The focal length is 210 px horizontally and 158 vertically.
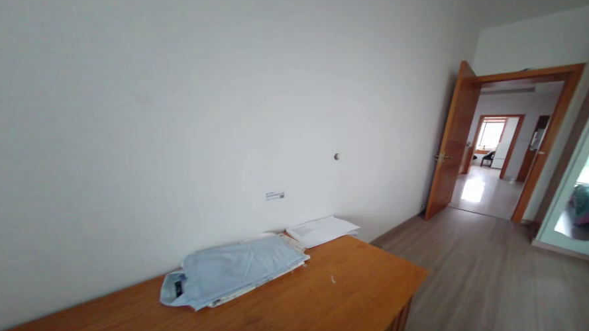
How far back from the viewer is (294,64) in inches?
61.95

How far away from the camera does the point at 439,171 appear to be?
1.74 metres

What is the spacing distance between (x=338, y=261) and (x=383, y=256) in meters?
0.17

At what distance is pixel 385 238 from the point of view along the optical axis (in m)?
1.59

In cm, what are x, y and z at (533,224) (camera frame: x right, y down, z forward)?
(268.9, 90.0, 165.5)

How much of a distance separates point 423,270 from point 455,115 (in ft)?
5.76

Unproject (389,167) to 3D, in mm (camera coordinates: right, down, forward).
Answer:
(809, 25, 1633)

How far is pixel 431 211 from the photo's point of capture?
1.94m

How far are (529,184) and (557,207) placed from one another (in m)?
0.74

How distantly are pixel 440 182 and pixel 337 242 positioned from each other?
1.69 meters

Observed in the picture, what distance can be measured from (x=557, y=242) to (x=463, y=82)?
6.607 ft

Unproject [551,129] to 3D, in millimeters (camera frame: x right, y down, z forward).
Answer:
(2479, -500, 1451)

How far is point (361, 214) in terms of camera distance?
1577 mm

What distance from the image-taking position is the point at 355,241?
0.82 m

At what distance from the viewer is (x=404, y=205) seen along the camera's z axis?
5.571 feet

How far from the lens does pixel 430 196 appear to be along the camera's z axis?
1863 millimetres

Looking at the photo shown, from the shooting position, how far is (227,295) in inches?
23.27
